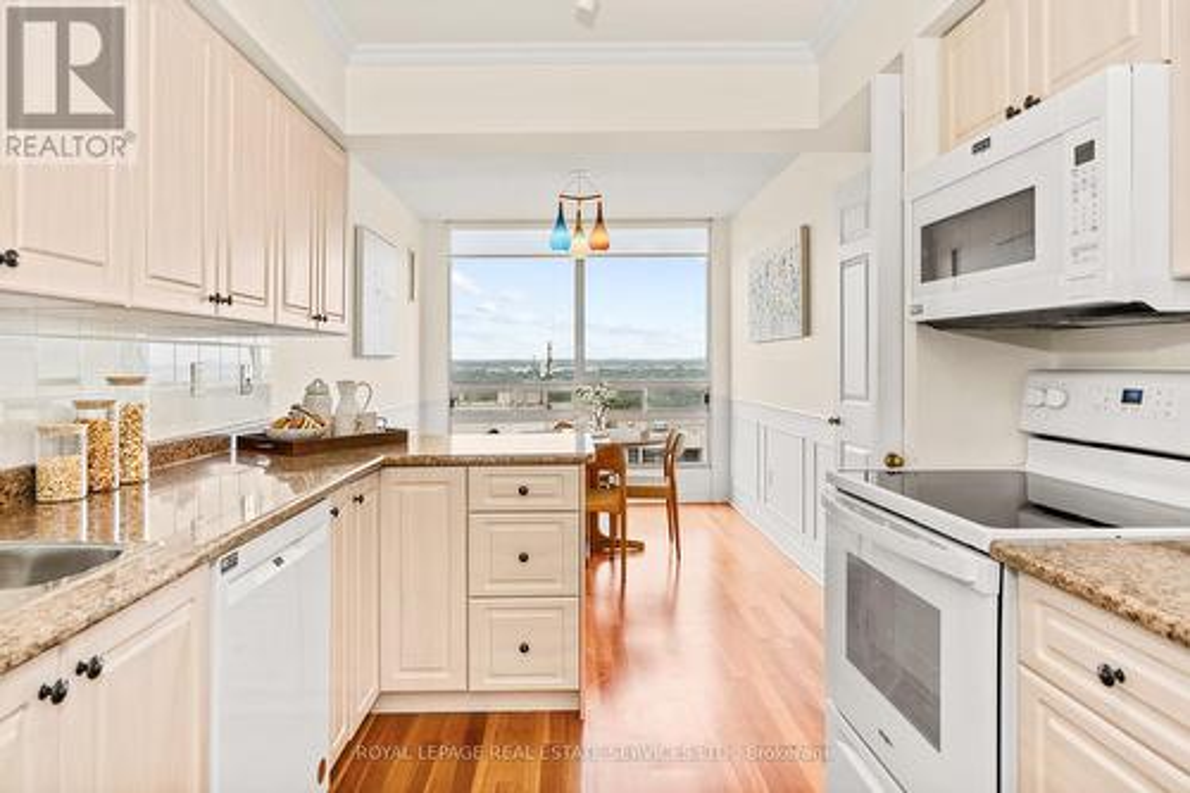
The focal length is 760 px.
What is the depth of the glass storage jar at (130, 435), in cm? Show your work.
Opposite edges: (126, 372), (129, 484)
Real size ≈ 31.9 cm
Size in pixels = √((129 − 126)² + (484 − 372)²) = 112 px
Depth = focal length × real size / size in pixels = 760 × 31.9 / 112 = 216.5 cm
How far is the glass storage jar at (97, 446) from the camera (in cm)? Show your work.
Opposite edges: (95, 399), (105, 492)
Real size ≈ 24.5 cm
Size in pixels = √((105 − 95)² + (492 − 399)²) = 94 px
Depth = focal length × real size / size in pixels = 760 × 24.5 / 94 = 198.1 cm
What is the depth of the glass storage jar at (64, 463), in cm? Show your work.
Opposite edges: (60, 422), (62, 502)
Real size ≈ 19.5 cm
Size in pixels = √((62 − 60)² + (502 − 422)²) = 80 px
Depth = focal length × real size / size in pixels = 760 × 19.5 / 80 = 185.2 cm
